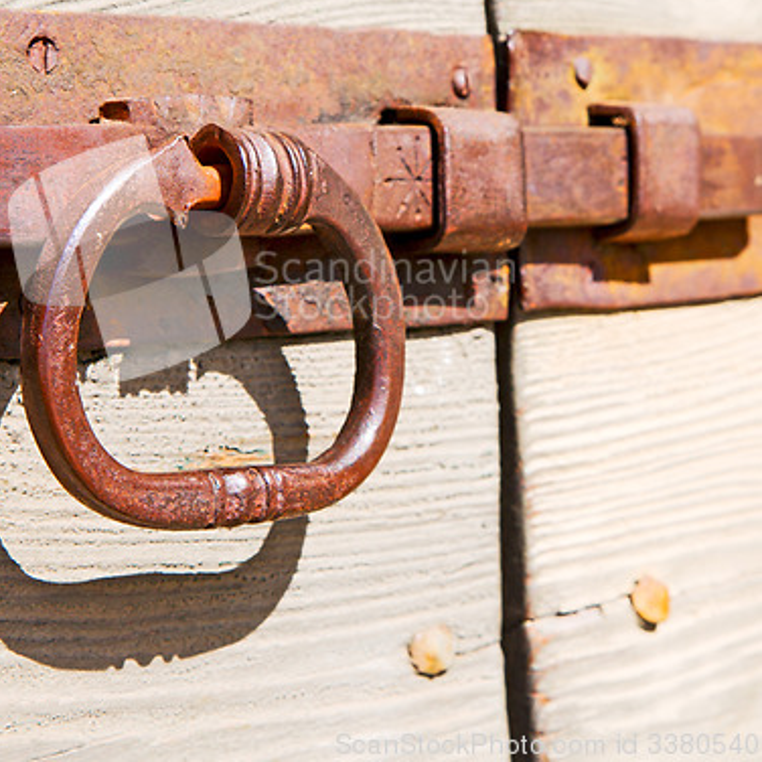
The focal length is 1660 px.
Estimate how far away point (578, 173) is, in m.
0.489
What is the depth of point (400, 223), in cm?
46.3
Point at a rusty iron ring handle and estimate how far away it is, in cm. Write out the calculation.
Pixel: (262, 211)
Opposite edges: (104, 511), (331, 171)
Span in the image = √((331 − 104)² + (511 − 171)²) = 409 px
True span ≈ 10.1 cm
Depth = focal length × true span / span in the image = 1660 × 10.1 / 409 = 41.0 cm
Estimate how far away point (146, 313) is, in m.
0.443
